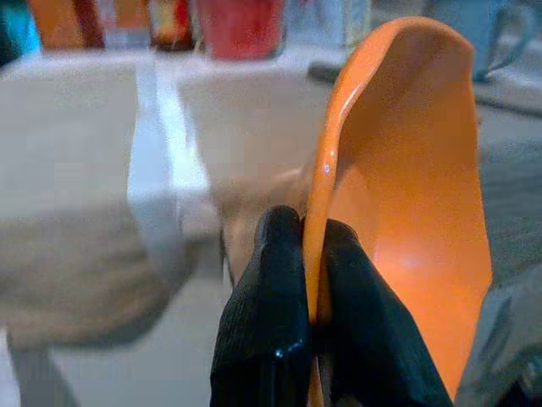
The point at (80, 281) is at a depth of 18.6 centimetres.
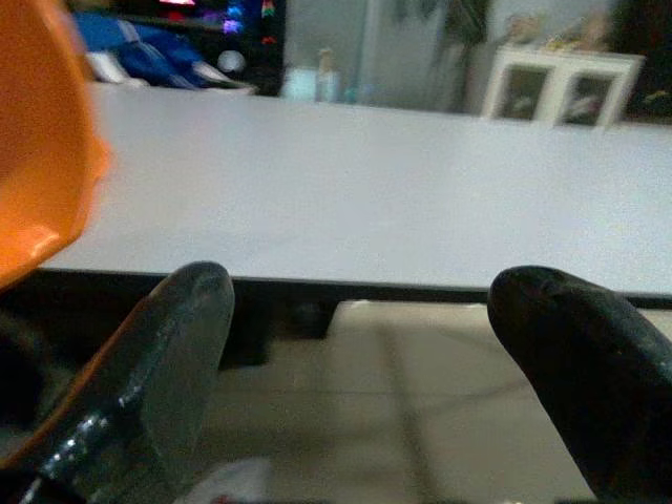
The point at (188, 450) is at a depth of 7.5 centimetres.
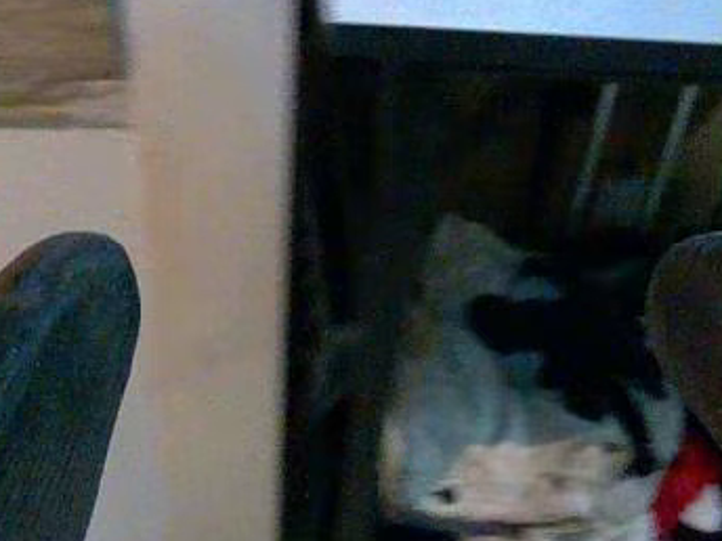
The point at (85, 158) is at a depth of 52.3 centimetres.
